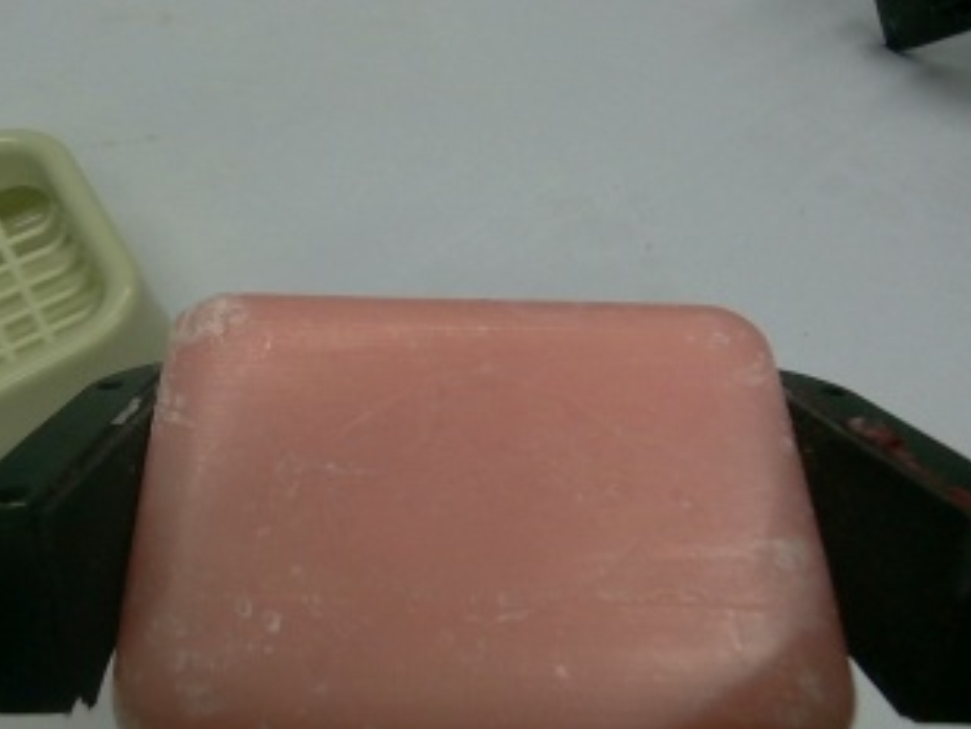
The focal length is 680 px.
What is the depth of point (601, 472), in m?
0.066
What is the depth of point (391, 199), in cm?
21.6
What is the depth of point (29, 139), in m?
0.184
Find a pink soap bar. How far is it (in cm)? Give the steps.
Pixel: (479, 542)
Opposite edges: (139, 516), (812, 516)
Size in pixels = 812 − 139 = 673 px
True size ≈ 6.6 cm
Distance from the camera = focal length × true size / size in pixels = 680 × 6.6 / 673 = 6.7 cm
